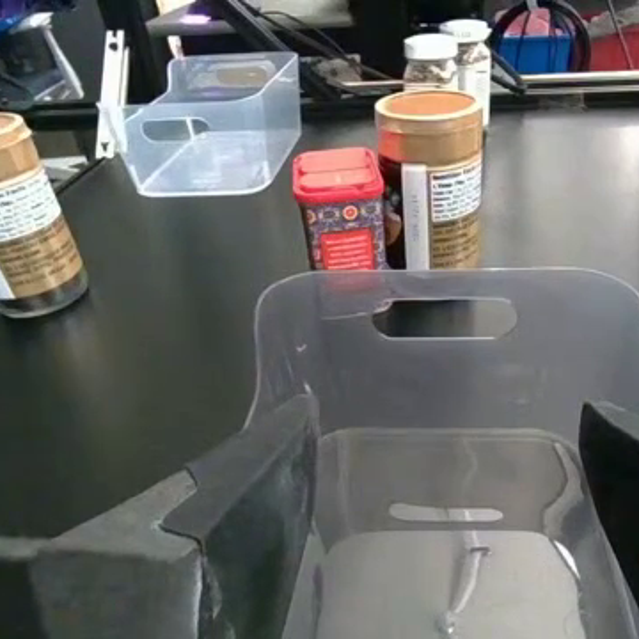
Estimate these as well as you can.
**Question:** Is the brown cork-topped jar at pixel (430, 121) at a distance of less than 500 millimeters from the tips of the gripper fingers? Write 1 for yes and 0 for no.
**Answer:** 1

